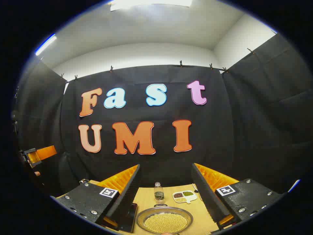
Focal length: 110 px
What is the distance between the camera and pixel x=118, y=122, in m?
The z-distance from the camera to pixel x=118, y=122 is 0.812 m.
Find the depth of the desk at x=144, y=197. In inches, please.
From where the picture was taken, the desk at x=144, y=197 is about 20.6 in away.
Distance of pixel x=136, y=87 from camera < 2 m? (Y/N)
Y
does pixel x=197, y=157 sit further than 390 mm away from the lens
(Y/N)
Y
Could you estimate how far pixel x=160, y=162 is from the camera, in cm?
The camera sees pixel x=160, y=162 at a depth of 75.4 cm.
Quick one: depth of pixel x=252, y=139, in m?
Pixel x=252, y=139 sits 0.583 m from the camera.
